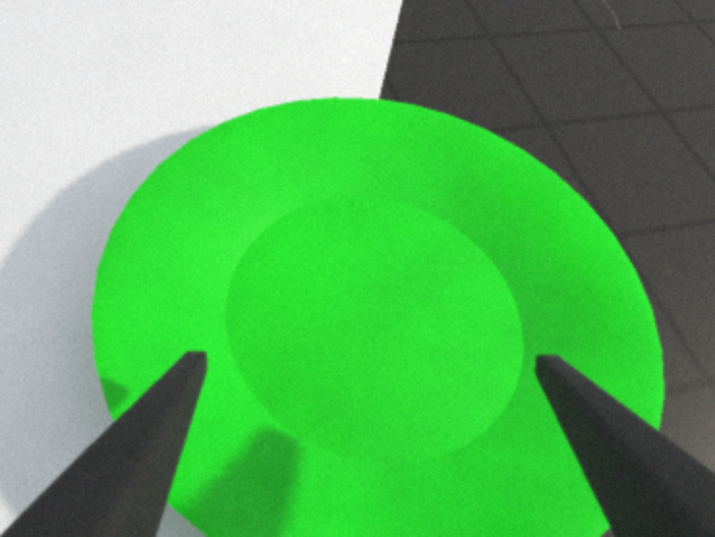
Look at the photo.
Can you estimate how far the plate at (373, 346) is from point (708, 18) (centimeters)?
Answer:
roughly 27.5cm
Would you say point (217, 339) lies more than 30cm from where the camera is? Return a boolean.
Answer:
false
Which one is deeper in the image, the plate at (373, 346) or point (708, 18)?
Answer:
point (708, 18)
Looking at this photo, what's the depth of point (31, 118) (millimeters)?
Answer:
roughly 233mm
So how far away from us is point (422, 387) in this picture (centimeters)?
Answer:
roughly 19.6cm
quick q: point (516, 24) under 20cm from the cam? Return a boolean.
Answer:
false
